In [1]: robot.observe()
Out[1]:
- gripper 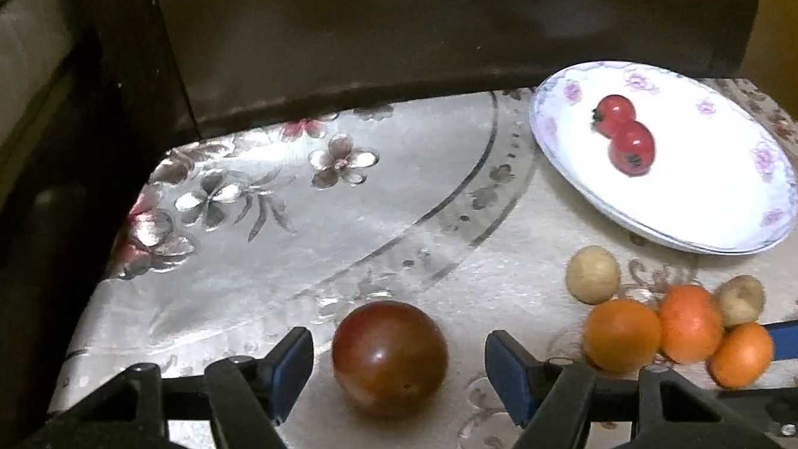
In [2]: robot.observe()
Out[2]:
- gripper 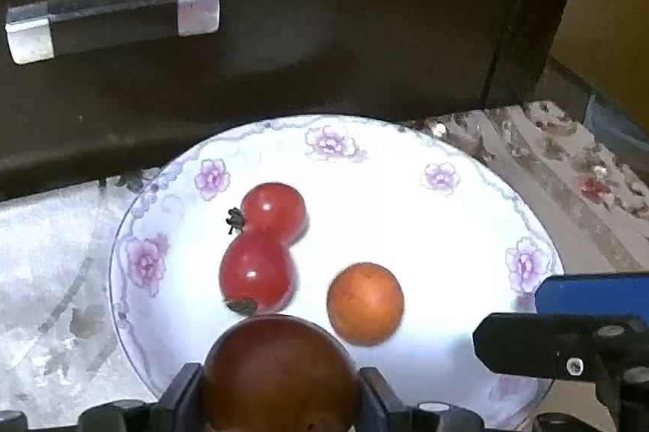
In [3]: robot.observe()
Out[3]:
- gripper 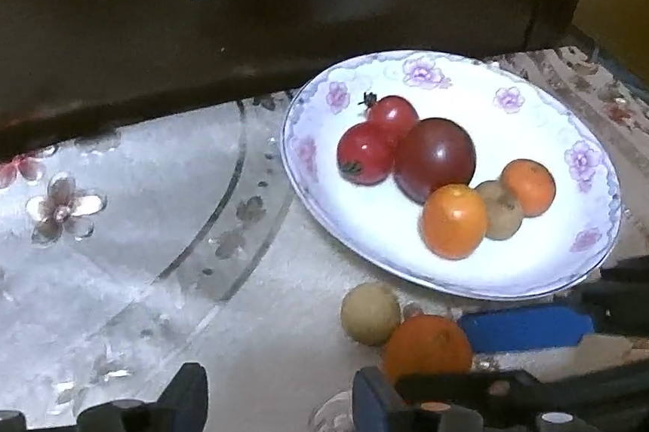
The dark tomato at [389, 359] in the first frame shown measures 4 centimeters across.
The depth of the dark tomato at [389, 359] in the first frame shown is 14 centimeters.
